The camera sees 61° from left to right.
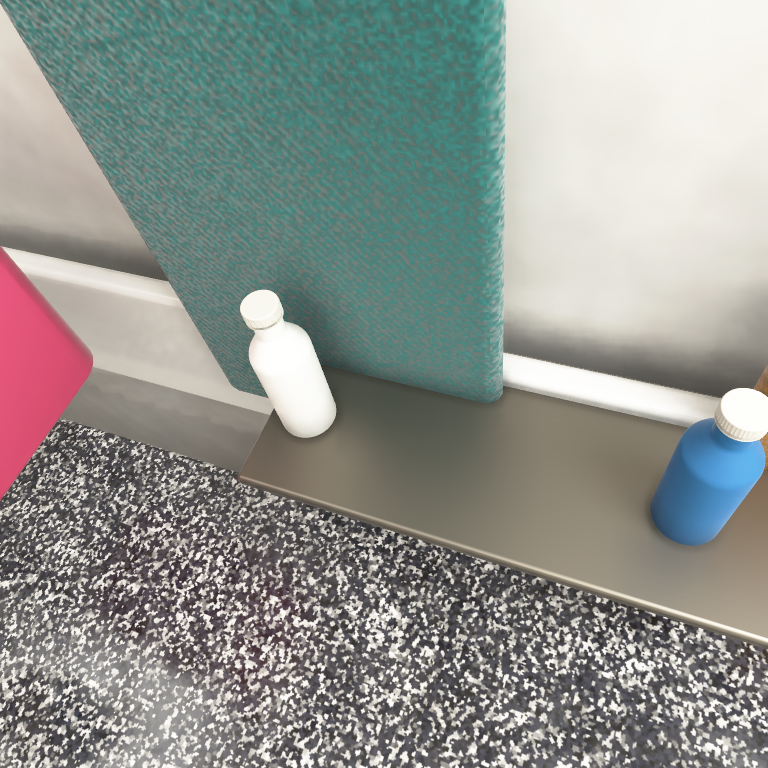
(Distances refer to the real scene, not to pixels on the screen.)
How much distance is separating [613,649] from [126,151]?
0.655 metres

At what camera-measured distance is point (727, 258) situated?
1.554 ft

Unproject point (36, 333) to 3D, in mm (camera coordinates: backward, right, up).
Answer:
(-563, -298, 43)

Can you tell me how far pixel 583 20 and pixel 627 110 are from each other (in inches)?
2.49

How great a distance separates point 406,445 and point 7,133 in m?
0.513

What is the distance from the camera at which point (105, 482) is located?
0.892 m

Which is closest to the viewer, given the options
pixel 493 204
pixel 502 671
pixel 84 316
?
pixel 493 204

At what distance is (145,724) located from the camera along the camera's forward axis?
2.338ft

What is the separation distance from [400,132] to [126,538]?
2.184 ft

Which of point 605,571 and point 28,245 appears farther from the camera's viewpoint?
point 28,245

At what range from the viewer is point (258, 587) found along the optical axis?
2.557ft

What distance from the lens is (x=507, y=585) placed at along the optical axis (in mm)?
739

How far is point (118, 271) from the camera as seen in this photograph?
749 millimetres

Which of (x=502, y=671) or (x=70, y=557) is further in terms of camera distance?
(x=70, y=557)

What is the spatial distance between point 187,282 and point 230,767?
49.5 centimetres

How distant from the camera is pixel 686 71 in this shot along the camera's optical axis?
37.8cm

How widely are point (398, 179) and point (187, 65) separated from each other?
0.145 metres

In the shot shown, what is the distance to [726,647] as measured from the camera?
67.3cm

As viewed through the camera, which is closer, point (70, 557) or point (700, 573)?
point (700, 573)

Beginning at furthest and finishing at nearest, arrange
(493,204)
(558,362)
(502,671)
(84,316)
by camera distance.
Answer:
1. (84,316)
2. (502,671)
3. (558,362)
4. (493,204)

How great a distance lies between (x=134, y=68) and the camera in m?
0.417

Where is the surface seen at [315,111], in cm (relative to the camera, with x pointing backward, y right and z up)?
(-39.3, -4.1, 16.3)

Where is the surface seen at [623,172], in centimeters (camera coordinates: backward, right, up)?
(-44.7, 16.3, 14.4)
